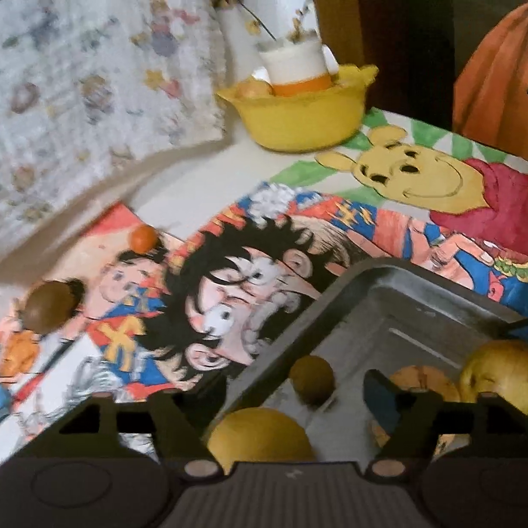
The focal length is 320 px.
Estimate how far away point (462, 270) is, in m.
0.227
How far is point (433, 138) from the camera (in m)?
0.389
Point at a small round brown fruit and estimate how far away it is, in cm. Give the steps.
Position in the image: (311, 379)
Endpoints: (302, 357), (324, 403)
Apparent size = sqrt((324 - 302)**2 + (403 - 357)**2) = 51 px
True size ~ 3.2 cm
Depth = focal length * true size / apparent size = 320 * 3.2 / 51 = 20.1 cm
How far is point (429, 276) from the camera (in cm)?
22.8
